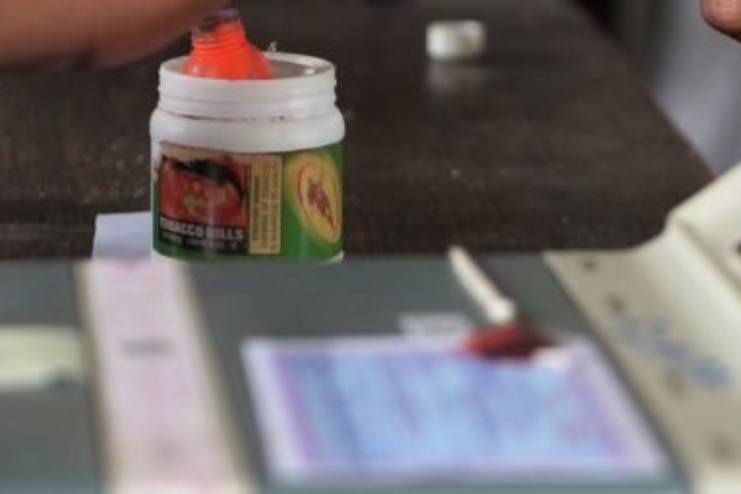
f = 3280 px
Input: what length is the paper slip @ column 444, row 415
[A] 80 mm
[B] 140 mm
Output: A
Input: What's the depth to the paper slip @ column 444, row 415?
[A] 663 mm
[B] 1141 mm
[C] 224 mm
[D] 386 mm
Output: A
